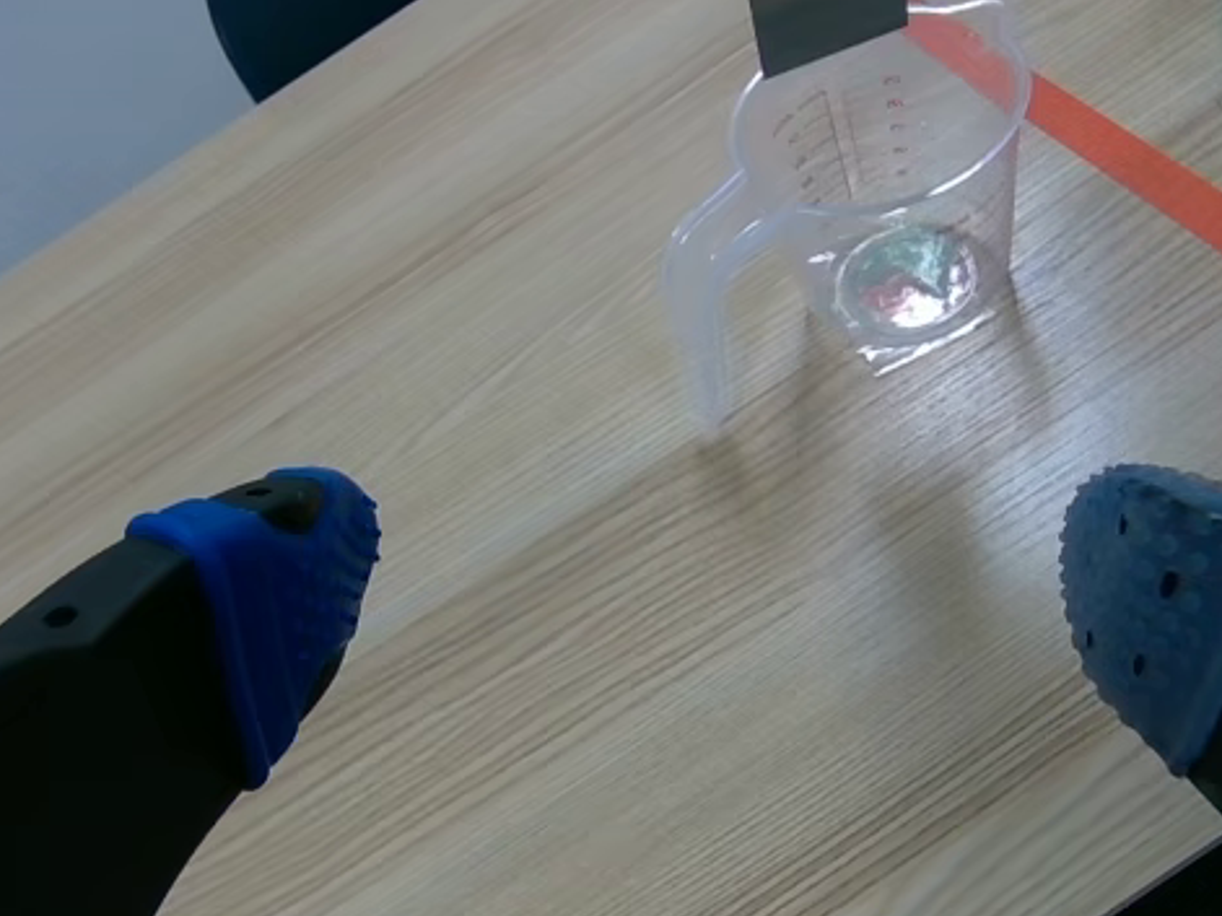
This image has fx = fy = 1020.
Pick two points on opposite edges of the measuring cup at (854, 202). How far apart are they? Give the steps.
True size ≈ 11.1 cm
Endpoints: (665, 269), (1015, 147)
Size in pixels = √((1015 − 665)² + (269 − 147)²) = 371 px
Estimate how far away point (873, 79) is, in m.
0.352
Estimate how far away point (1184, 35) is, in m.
0.400
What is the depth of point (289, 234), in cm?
53.4
